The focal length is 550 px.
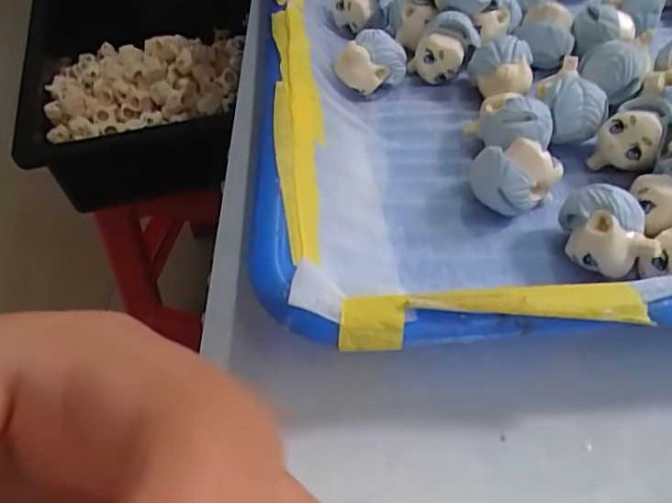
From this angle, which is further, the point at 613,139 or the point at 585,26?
the point at 585,26

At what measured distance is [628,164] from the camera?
18.8 cm

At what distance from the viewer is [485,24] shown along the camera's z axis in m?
0.230

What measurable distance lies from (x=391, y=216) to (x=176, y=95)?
357mm

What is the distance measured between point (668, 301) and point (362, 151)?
4.29 inches

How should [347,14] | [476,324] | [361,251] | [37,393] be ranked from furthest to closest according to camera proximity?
[347,14] → [361,251] → [476,324] → [37,393]

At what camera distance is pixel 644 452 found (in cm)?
14.2

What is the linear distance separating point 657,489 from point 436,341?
0.066 metres

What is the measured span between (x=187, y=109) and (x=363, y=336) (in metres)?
0.406

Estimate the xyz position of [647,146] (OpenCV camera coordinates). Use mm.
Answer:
(103, -35, 182)

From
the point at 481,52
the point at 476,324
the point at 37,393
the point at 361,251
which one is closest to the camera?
the point at 37,393

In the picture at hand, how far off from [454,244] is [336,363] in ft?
0.221

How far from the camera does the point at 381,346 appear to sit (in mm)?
133

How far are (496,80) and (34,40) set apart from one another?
57.7cm

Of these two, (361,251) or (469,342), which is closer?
(469,342)

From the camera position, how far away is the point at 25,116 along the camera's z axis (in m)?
0.497

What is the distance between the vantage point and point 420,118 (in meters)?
0.218

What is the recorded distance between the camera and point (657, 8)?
0.766 ft

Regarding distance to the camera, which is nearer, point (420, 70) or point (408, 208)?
point (408, 208)

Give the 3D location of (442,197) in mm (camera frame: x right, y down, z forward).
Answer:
(37, -19, 193)

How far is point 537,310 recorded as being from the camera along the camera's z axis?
0.129 m

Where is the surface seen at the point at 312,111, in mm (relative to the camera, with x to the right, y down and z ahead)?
(-8, -47, 184)

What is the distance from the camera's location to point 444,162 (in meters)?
0.204
